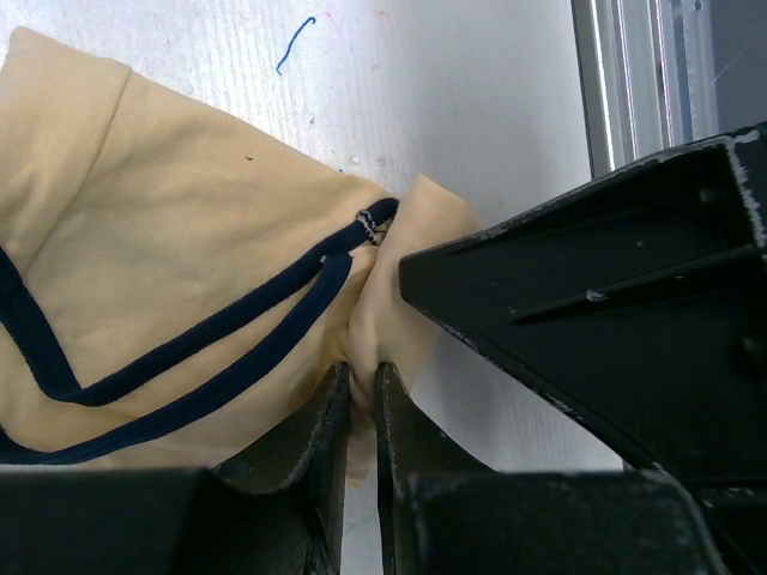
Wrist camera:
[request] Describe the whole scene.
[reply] A black gripper reaches in from the lower right over a pale, whitish surface with a small blue pen mark on it. A tan piece of fabric with navy edging lies on the left, with part of it bunched up between the gripper's fingertips. A metallic-looking edge runs along the upper right.
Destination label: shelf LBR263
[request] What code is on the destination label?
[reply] LBR263
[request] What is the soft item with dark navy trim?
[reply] It is a piece of tan fabric, possibly a garment such as underwear.
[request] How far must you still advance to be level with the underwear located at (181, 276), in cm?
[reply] 1.4
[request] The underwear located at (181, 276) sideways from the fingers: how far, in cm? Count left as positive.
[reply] +5.3
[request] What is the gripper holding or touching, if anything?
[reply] Tan fabric with navy trim
